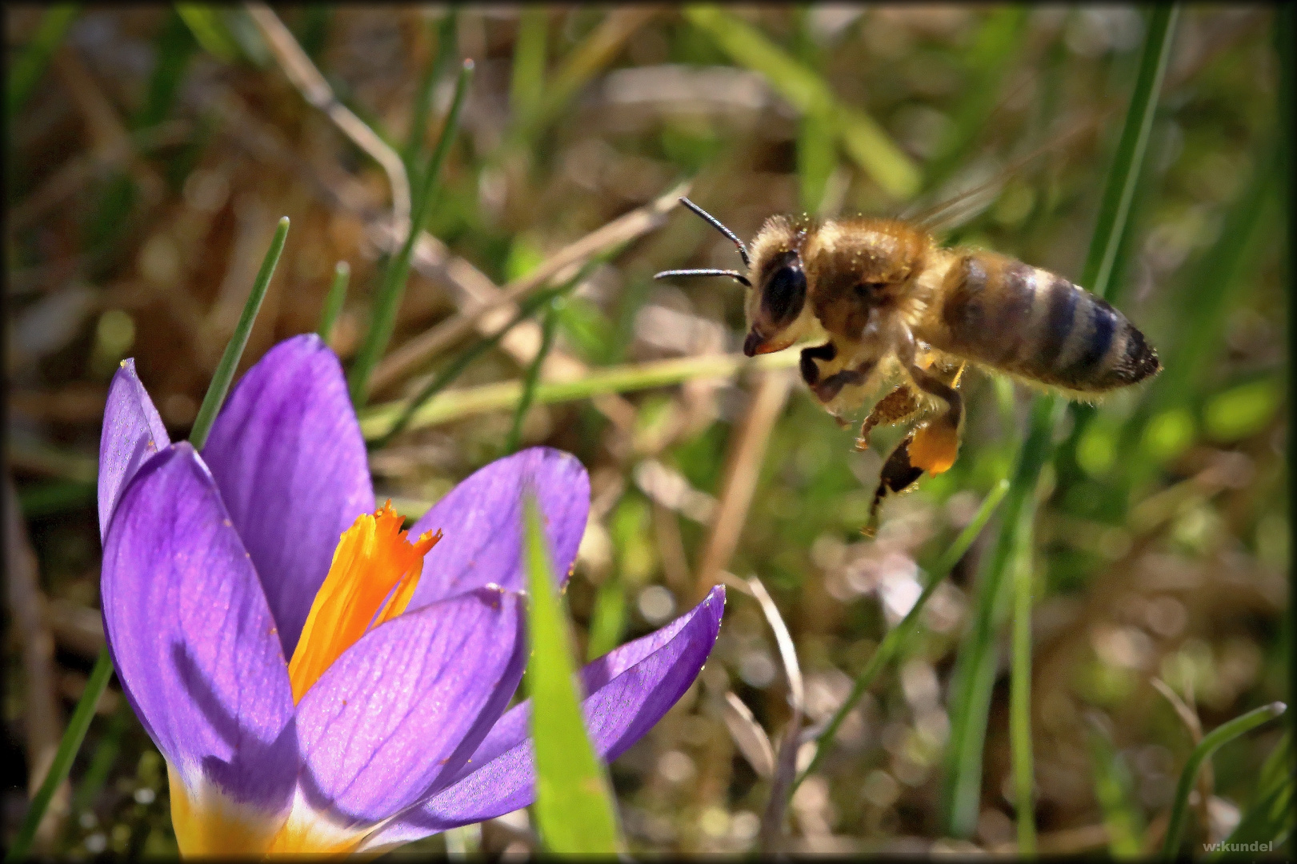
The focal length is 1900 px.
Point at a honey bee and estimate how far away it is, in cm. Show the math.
Pixel: (922, 327)
Endpoints: (654, 277), (1159, 370)
Size in pixels = sqrt((1159 - 654)^2 + (370 - 277)^2) = 513 px
Actual size ≈ 1.6 cm
Depth = focal length * actual size / size in pixels = 1900 * 1.6 / 513 = 5.9 cm
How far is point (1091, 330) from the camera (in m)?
0.059
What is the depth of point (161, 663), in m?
0.043
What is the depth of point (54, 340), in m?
0.080
